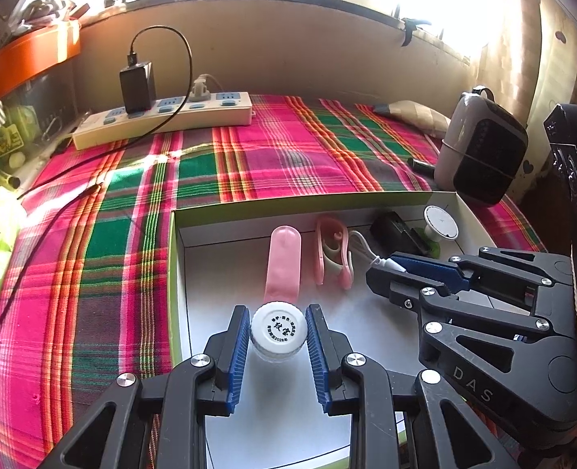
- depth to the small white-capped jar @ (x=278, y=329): 10.6 cm
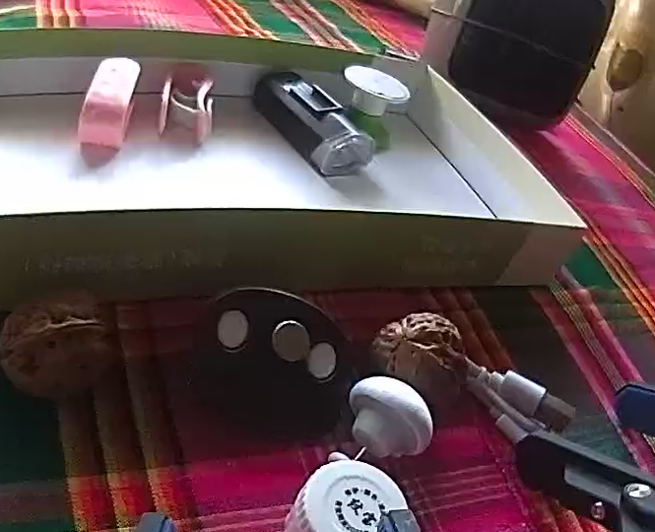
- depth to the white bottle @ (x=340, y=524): 12.7 cm
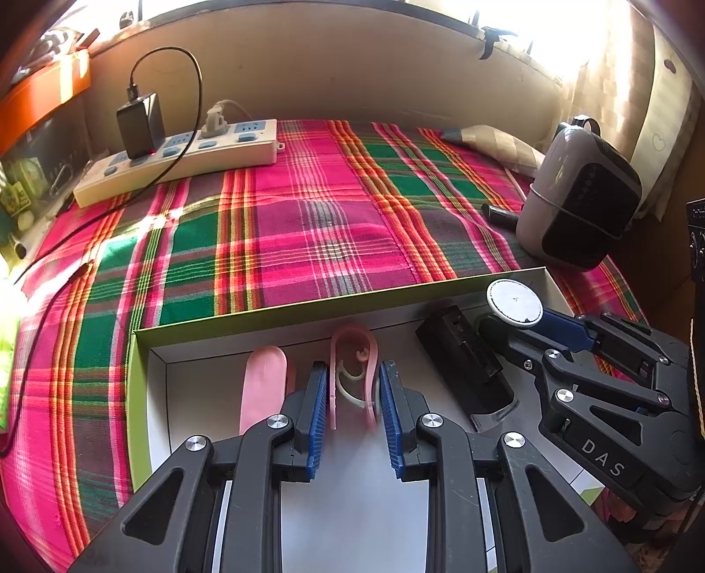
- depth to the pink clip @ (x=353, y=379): 11.5 cm
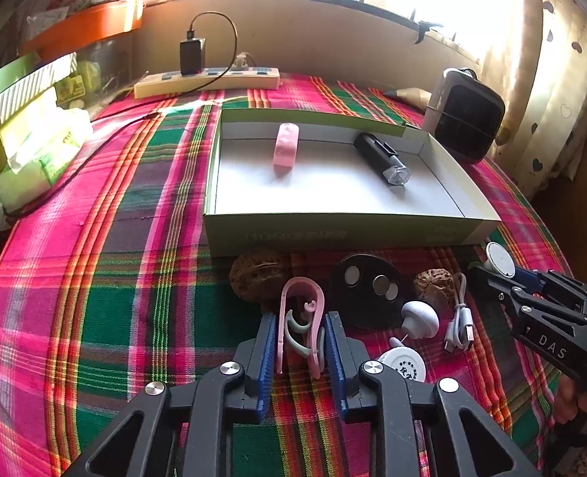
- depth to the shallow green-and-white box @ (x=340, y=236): 14.8 cm
